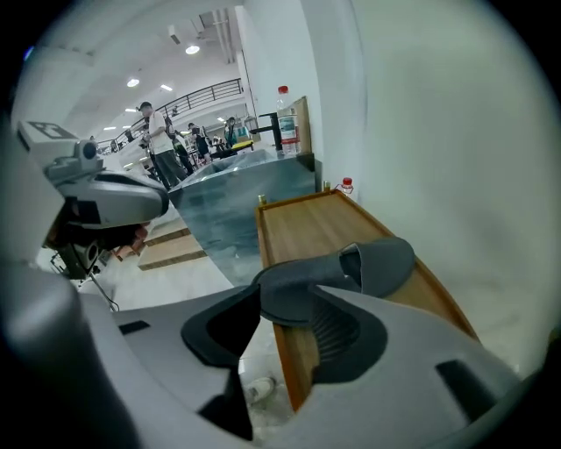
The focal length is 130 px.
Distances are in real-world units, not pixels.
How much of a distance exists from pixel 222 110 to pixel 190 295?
20.224 feet

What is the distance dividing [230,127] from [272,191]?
2.960 m

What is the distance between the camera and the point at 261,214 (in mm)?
401

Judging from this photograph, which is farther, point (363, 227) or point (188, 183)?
point (188, 183)

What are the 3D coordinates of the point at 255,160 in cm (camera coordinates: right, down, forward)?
(-17.9, -37.2, 77.5)

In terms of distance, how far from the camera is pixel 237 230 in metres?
0.502

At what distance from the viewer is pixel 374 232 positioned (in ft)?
0.946

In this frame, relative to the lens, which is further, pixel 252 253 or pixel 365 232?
pixel 252 253

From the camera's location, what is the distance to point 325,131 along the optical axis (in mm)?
367

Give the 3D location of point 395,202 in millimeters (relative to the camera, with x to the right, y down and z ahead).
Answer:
(356, -55, 346)

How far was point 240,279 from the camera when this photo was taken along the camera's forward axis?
692 millimetres

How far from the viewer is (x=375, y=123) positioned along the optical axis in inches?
12.36

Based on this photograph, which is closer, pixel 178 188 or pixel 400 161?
pixel 400 161

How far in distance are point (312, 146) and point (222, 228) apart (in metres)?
0.467

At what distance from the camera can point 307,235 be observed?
0.317 metres

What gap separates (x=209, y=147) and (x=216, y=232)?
15.174ft

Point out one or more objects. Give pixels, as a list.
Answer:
- dark grey slip-on slipper (368, 263)

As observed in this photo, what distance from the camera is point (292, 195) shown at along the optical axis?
1.540 feet
